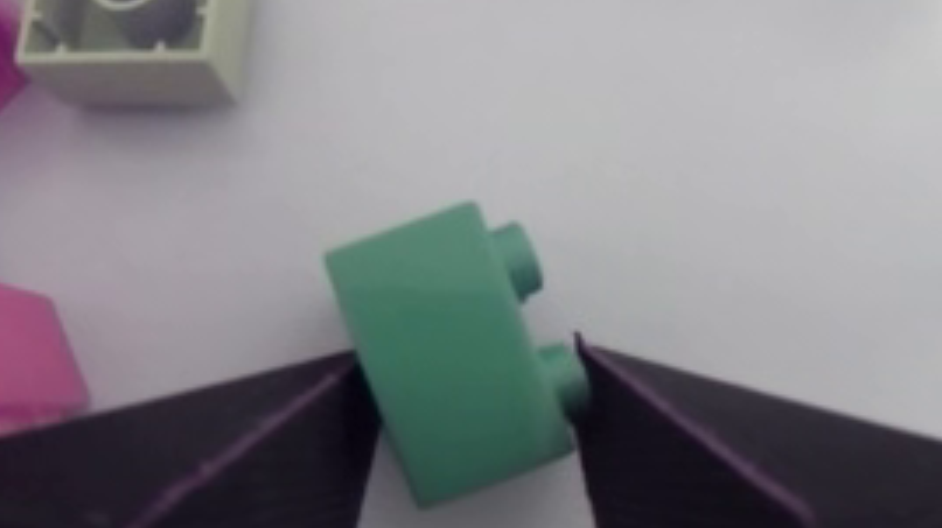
will need to grip the green duplo brick, how wide is it
(Unit: mm) -> 19
Can you tell how far the green duplo brick is from the camera, in mm? -> 86
how long is the green duplo brick actually, not in the image
(Unit: mm) -> 31
